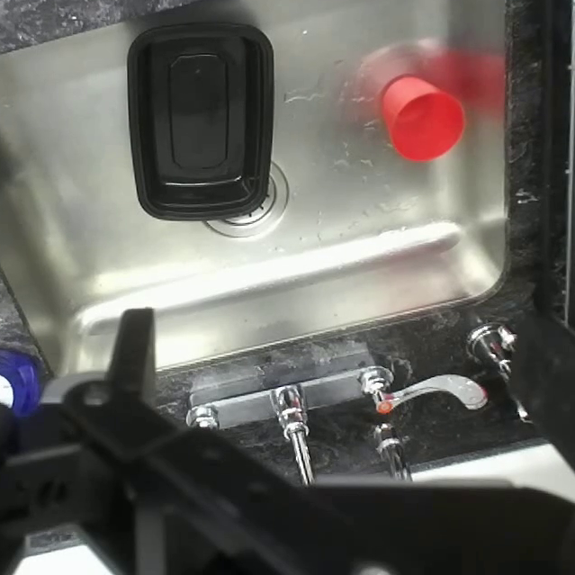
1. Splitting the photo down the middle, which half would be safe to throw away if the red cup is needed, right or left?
Left
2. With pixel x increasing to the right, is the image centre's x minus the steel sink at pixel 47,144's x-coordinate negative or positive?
Positive
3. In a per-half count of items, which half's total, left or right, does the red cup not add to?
Left
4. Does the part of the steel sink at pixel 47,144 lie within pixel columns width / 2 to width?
No
